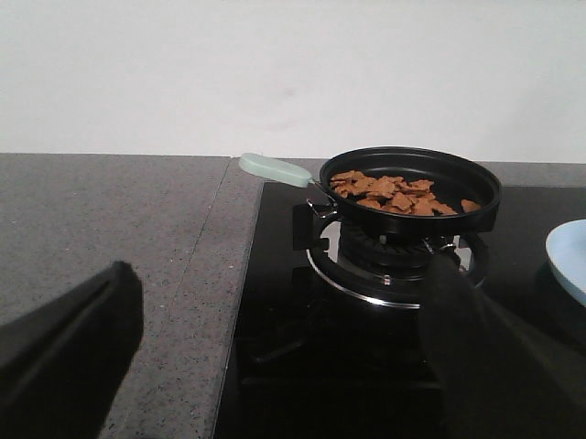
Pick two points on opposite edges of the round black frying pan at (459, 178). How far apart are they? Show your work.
True size ≈ 18.8 cm
Opposite edges: (281, 181), (499, 199)
Size in pixels = √((499 − 281)² + (199 − 181)²) = 219 px
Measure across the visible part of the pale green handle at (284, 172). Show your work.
True size ≈ 6.6 cm
Opposite edges: (239, 160), (312, 180)
Size in pixels = √((312 − 239)² + (180 − 160)²) = 76 px
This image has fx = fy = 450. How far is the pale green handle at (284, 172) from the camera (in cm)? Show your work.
Depth = focal length × true size / size in pixels = 450 × 6.6 / 76 = 39.1 cm
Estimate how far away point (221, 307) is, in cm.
39.7
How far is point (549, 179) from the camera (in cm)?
65.0
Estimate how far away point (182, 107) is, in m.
0.683
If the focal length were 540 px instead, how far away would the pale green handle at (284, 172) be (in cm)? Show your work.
Depth = focal length × true size / size in pixels = 540 × 6.6 / 76 = 46.9 cm
